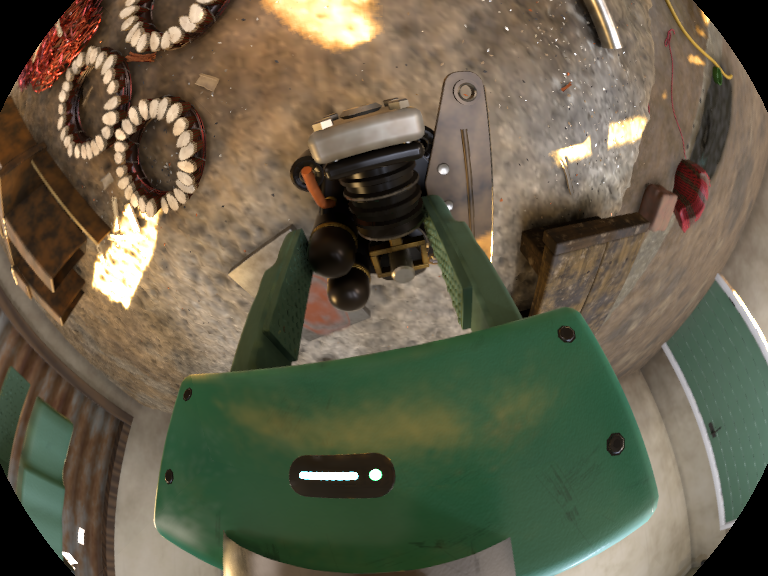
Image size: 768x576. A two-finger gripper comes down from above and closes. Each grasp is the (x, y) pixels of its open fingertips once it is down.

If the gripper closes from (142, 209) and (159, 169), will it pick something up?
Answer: Yes

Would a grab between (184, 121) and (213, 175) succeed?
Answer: No

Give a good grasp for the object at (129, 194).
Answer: [[146, 92], [156, 131]]

